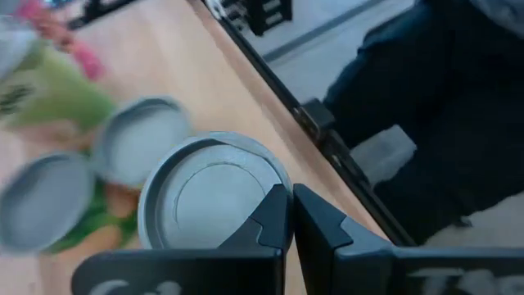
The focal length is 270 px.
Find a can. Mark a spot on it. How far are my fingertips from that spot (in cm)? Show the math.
Where the fingertips would meet: at (289, 196), depth ~ 11.0 cm
Can: at (146, 128), depth ~ 18.2 cm
Forward = object depth - fingertip depth = 18.2 - 11.0 = 7.2 cm
Right of the fingertips ~ -9.2 cm
Down from the fingertips ~ -3.4 cm
Straight-line distance = sqrt(forward**2 + right**2 + down**2) = sqrt(7.2**2 + (-9.2)**2 + (-3.4)**2) = 12.2 cm
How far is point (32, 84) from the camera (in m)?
0.164
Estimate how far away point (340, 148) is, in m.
0.325
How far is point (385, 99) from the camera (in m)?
0.593
